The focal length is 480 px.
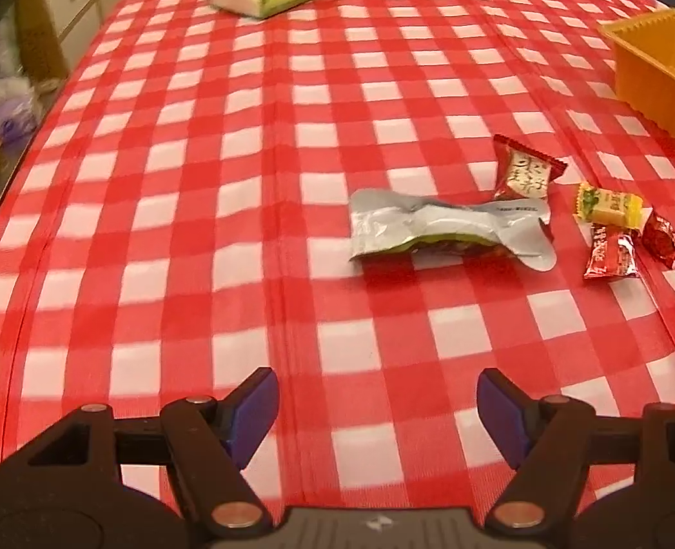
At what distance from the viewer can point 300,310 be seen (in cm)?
24.4

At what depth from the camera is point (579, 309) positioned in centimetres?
24.0

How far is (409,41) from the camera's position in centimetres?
42.1

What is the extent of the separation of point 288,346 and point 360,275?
0.06 metres

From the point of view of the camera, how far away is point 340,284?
25.4 cm

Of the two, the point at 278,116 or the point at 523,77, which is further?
the point at 523,77

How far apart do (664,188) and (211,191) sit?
328mm

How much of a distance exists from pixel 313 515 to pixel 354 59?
40.7cm

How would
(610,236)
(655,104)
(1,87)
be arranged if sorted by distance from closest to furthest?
(610,236) < (655,104) < (1,87)

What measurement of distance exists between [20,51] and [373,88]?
1.05 m

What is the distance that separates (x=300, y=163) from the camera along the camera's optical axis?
0.31 m

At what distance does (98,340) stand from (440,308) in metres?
0.18

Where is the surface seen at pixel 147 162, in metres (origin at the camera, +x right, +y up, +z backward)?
(-0.138, 0.079, -0.321)

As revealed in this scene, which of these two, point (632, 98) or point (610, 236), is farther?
point (632, 98)

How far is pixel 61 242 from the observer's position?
0.909 feet

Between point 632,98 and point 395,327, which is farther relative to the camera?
point 632,98

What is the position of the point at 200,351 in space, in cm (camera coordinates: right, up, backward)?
(-6.9, -3.8, -23.2)

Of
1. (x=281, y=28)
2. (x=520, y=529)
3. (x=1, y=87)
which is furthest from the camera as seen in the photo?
(x=1, y=87)

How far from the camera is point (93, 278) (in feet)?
0.85

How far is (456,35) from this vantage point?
431mm

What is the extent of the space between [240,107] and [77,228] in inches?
6.09

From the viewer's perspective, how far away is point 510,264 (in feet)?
0.85

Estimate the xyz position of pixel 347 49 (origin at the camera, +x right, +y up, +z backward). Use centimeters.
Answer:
(0.6, 20.6, -41.0)
